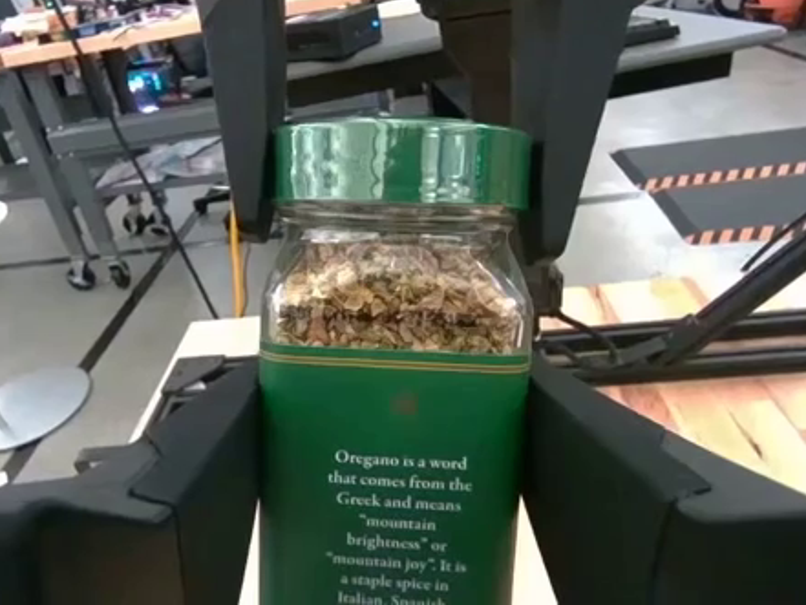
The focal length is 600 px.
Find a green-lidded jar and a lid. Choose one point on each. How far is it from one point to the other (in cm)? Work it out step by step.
Green-lidded jar: pixel (397, 315), depth ≈ 8.6 cm
Lid: pixel (393, 159), depth ≈ 8.4 cm
Gap in the image plane ≈ 2.2 cm
Depth gap = 8.6 - 8.4 = 0.2 cm
Straight-line distance = √(gap in the image plane² + depth gap²) = √(2.2² + 0.2²) = 2.2 cm
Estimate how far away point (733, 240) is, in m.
2.067
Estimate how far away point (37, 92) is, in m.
2.249
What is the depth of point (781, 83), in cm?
336.2
